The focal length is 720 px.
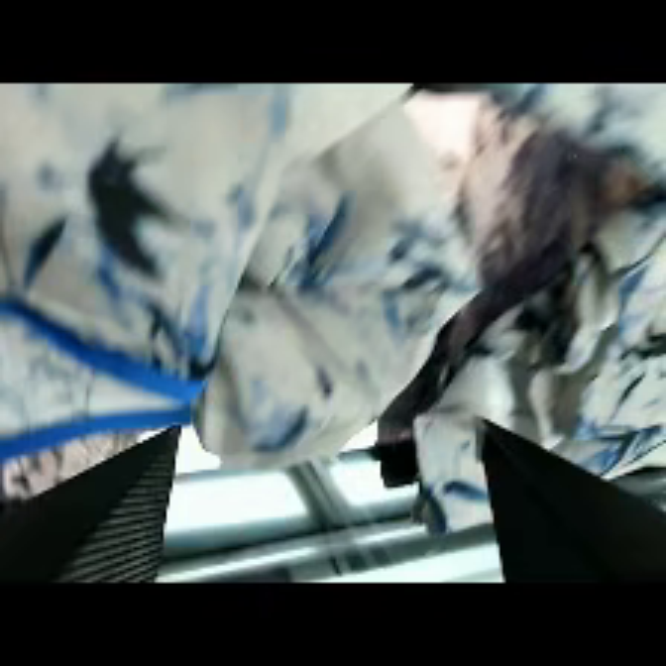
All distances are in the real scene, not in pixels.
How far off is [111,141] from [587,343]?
0.588 feet

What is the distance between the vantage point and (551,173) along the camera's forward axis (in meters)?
0.255

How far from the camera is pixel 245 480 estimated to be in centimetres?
27.0

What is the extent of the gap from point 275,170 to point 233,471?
11.1 centimetres

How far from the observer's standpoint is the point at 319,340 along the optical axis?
249 mm

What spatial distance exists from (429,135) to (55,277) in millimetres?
128

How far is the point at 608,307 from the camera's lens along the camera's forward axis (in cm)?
26.1

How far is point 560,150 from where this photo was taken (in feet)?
0.828

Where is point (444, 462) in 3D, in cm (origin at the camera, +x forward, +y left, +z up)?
(27.5, -5.1, -4.5)

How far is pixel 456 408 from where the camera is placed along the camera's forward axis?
275 mm

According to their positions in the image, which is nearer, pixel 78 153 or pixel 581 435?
pixel 78 153

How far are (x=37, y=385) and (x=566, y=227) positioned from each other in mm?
195

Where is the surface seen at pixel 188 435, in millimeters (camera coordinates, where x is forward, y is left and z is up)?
(253, 43, -32)

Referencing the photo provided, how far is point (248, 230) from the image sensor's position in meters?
0.229

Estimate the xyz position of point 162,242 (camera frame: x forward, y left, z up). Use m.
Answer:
(0.222, 0.046, 0.032)

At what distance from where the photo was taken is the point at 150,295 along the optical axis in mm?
228

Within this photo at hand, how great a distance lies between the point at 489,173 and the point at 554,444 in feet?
0.371

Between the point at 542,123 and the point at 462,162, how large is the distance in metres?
0.032

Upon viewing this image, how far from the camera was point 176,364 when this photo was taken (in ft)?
0.787
